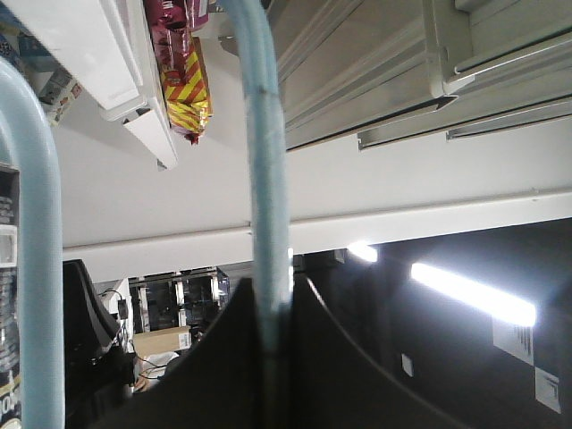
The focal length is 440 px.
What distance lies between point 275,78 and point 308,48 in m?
0.83

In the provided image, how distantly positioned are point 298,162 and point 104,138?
0.60 m

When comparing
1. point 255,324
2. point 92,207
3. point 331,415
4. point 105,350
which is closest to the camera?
point 331,415

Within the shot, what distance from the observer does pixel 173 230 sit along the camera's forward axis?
1373mm

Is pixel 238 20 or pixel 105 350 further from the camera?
pixel 105 350

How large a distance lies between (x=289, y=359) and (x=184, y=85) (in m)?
0.56

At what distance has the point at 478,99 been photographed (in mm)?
896

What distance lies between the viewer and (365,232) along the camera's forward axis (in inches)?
59.09

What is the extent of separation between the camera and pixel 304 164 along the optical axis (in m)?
1.44

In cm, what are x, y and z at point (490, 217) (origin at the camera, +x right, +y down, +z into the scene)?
(76.8, 9.5, 160.3)

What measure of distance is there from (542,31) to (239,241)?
116.9 cm

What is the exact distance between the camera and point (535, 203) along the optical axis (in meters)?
1.64

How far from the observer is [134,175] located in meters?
1.35

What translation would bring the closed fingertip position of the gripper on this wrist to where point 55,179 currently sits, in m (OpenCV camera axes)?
(-0.083, -0.035, 0.046)

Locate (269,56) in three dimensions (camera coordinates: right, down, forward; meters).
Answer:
(-0.002, -0.028, 0.090)

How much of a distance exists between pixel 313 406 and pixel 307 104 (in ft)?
2.86

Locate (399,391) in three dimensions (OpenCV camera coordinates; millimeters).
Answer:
(19, 30, 67)

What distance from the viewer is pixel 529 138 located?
1.61m

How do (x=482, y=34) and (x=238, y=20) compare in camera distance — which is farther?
(x=482, y=34)

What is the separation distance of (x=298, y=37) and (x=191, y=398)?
2.897 feet

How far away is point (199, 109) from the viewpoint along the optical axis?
2.043 feet

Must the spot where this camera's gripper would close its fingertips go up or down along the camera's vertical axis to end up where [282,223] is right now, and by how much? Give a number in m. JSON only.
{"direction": "up", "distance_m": 0.024}

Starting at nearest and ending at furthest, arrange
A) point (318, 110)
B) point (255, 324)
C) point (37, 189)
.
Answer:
point (255, 324) → point (37, 189) → point (318, 110)

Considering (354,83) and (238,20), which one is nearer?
(238,20)

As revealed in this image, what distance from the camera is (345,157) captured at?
4.814 ft

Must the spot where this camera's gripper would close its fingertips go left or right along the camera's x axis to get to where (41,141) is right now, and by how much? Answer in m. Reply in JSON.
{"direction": "left", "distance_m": 0.086}

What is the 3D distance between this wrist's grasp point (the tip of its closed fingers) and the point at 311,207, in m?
1.34
